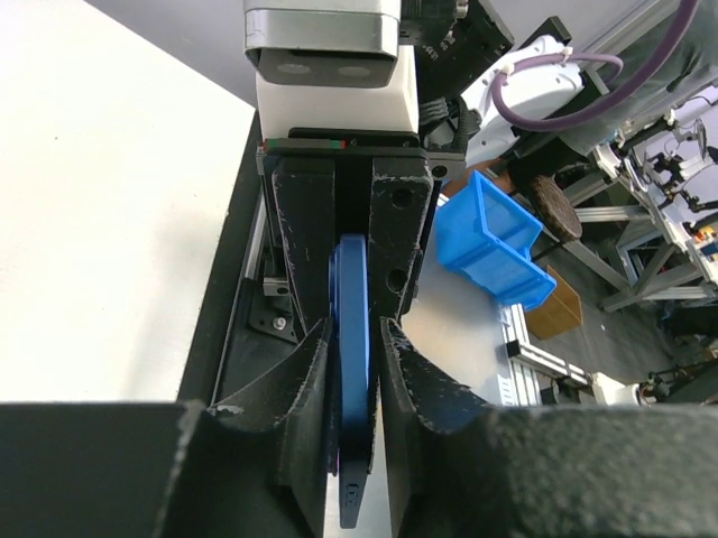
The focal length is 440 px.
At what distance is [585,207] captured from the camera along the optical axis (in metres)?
2.965

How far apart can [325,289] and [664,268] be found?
13.301 feet

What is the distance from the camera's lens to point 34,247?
0.376 m

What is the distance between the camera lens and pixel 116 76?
0.512 m

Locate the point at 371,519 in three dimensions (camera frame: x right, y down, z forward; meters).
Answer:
(0.011, 0.262, 0.470)

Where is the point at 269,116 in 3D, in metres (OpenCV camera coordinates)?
(-0.033, -0.058, 0.158)

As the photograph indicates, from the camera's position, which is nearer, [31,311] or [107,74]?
[31,311]

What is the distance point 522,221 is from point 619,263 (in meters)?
3.511

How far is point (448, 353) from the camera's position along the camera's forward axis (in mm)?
686

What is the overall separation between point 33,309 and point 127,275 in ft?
0.271

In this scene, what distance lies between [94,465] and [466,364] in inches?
27.87

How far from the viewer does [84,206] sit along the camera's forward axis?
0.420 meters

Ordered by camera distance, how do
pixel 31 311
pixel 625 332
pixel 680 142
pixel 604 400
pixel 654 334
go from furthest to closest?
pixel 654 334 > pixel 625 332 > pixel 680 142 > pixel 604 400 > pixel 31 311

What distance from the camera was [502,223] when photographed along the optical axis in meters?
0.857

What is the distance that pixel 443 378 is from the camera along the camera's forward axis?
0.303 ft

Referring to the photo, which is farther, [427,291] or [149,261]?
[427,291]

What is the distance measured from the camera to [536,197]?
183.8cm
